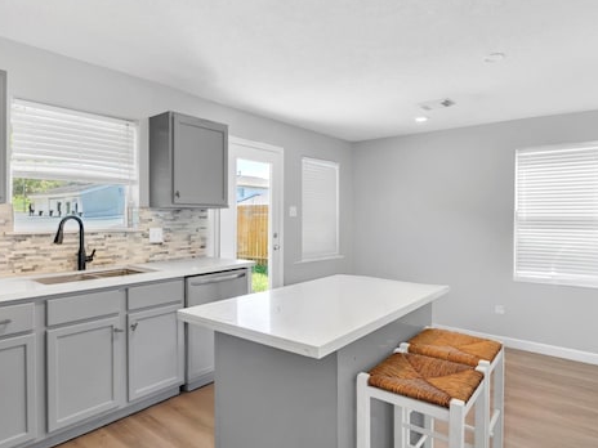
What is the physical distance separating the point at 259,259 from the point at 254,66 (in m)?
2.18

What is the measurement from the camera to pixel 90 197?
10.2ft

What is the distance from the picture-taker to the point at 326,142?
17.4 ft

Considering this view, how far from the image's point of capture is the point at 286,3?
2077 millimetres

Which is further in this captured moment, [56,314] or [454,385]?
[56,314]

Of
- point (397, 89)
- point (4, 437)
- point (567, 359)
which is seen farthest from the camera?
point (567, 359)

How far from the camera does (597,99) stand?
12.0 ft

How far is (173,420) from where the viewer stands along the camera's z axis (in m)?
2.74

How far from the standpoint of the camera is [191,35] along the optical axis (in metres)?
2.45

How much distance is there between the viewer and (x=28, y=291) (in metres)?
2.21

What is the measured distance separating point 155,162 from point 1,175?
3.72 ft

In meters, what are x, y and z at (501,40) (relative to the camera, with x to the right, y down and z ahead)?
(1.25, -1.13, 2.49)

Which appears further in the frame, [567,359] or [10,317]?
[567,359]

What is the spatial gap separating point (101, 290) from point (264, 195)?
2260 millimetres

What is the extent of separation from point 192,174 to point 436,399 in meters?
2.54

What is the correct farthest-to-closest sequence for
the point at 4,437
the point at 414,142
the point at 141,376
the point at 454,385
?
the point at 414,142, the point at 141,376, the point at 4,437, the point at 454,385

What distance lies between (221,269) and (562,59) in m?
2.88

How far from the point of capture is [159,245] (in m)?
3.46

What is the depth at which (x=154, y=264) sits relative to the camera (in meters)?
3.29

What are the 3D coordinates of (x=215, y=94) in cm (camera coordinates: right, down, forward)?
(-75, -116, 361)

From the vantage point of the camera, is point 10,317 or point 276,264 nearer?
point 10,317

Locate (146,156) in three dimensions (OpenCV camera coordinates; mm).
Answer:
(-1265, -561, 3329)

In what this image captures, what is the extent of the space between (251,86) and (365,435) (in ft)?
9.05
